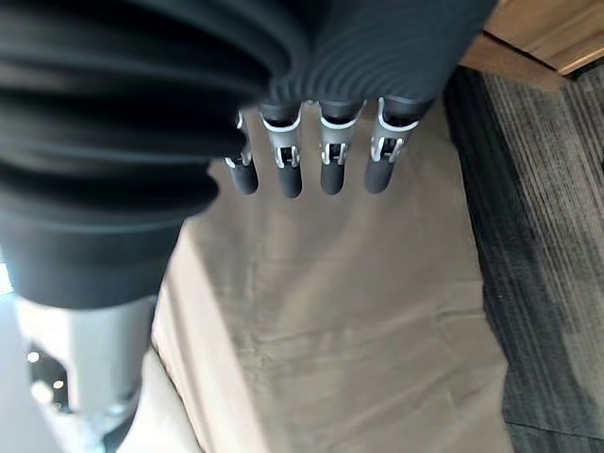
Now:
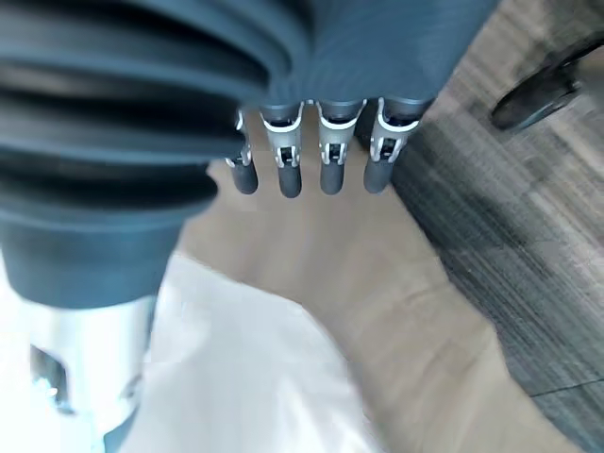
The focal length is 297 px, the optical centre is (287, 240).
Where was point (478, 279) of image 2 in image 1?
[505, 308]
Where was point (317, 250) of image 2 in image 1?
[373, 245]
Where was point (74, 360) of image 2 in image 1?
on the gripper
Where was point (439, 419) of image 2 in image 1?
[428, 430]
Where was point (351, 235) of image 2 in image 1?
[409, 238]
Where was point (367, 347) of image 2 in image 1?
[389, 351]
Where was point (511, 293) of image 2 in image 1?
[530, 331]
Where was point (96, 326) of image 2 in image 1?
on the gripper
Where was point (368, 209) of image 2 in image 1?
[434, 214]
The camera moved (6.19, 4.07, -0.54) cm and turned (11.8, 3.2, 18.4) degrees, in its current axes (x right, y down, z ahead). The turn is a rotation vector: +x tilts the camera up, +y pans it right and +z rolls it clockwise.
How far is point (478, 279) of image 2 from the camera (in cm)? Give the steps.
Same point in image 1: (505, 308)
Lens distortion: small
Corrected for the turn = (505, 308) rotated by (-11.8, -3.2, -18.4) degrees = (509, 299)
Parallax in x = 509 - 478 = 31 px
Pixels from centre = 509 - 287 = 222 px
Depth = (focal length × move right - pixels from centre × move ahead) / parallax = (297 × 6.19 - 222 × (-0.54)) / 31 = (1838.43 - (-119.88)) / 31 = 1958.31 / 31 = 63.2 cm
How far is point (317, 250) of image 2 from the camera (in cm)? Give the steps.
Same point in image 1: (373, 245)
Lens distortion: small
Corrected for the turn = (373, 245) rotated by (-11.8, -3.2, -18.4) degrees = (364, 281)
Parallax in x = 364 - 317 = 47 px
Pixels from centre = 364 - 287 = 77 px
Depth = (focal length × move right - pixels from centre × move ahead) / parallax = (297 × 6.19 - 77 × (-0.54)) / 47 = (1838.43 - (-41.58)) / 47 = 1880.01 / 47 = 40.0 cm
